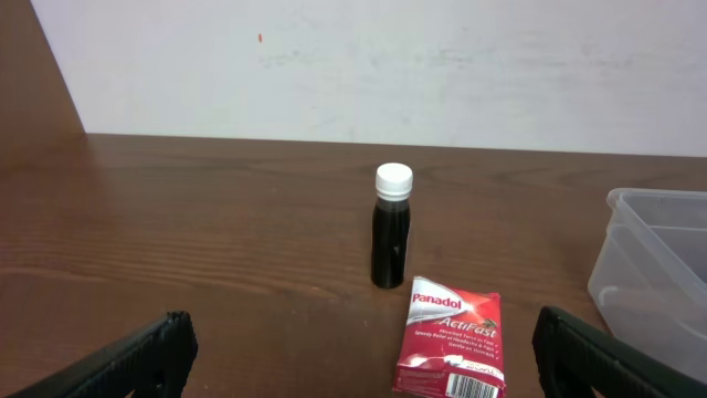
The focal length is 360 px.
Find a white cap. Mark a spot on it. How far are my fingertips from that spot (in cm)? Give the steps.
Where the fingertips would meet: pixel (352, 327), depth ~ 9.5 cm
White cap: pixel (393, 175), depth ~ 28.7 cm
Ahead = object depth - fingertip depth = 28.7 - 9.5 = 19.2 cm
Right of the fingertips ~ 3.1 cm
Down from the fingertips ~ -5.4 cm
Total distance = sqrt(ahead**2 + right**2 + down**2) = sqrt(19.2**2 + 3.1**2 + (-5.4)**2) = 20.2 cm
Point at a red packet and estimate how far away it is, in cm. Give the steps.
Location: (450, 363)
Edge pixels: (404, 333), (502, 352)
Span in the image = sqrt((502 - 404)**2 + (352 - 333)**2) = 100 px
Real span ~ 6.6 cm
Depth = focal length * real span / span in the image = 360 * 6.6 / 100 = 23.8 cm
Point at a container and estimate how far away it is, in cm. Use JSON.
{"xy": [649, 275], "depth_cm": 25.0}
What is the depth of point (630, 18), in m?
0.483
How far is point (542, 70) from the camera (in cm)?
52.7
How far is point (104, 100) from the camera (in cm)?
62.4
